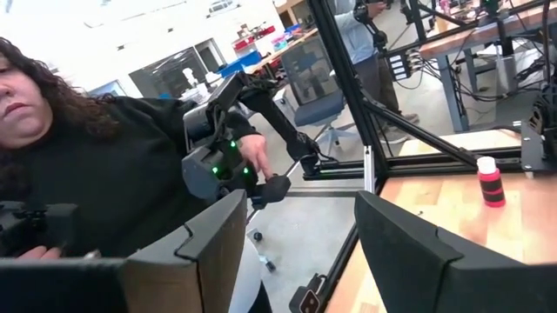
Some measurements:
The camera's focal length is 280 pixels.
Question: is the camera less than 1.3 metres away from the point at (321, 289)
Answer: yep

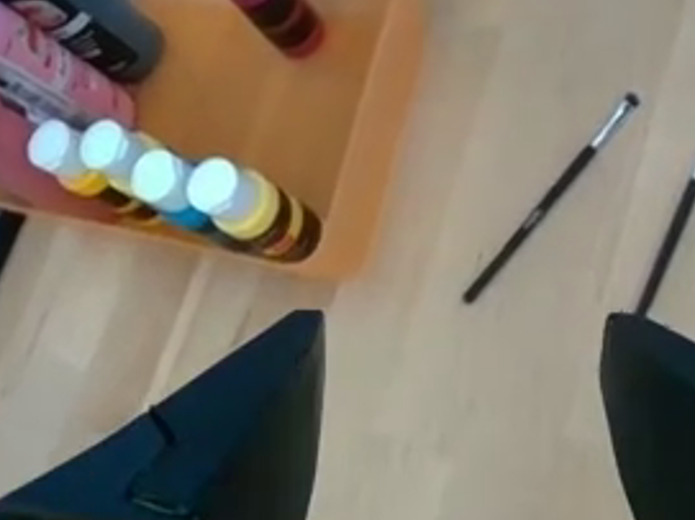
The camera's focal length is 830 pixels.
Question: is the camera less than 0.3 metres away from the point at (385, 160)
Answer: nope

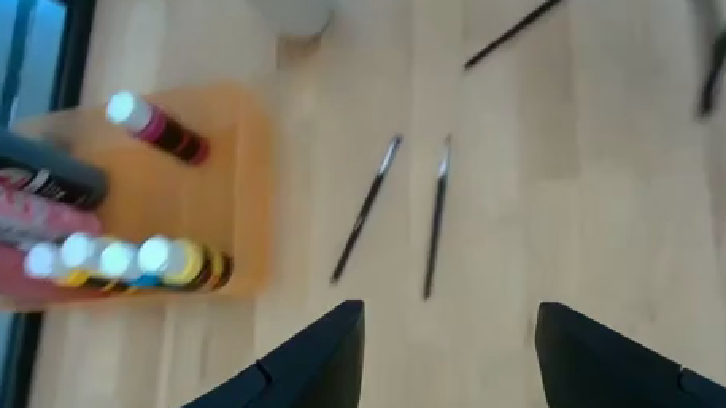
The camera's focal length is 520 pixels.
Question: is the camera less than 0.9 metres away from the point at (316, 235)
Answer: yep

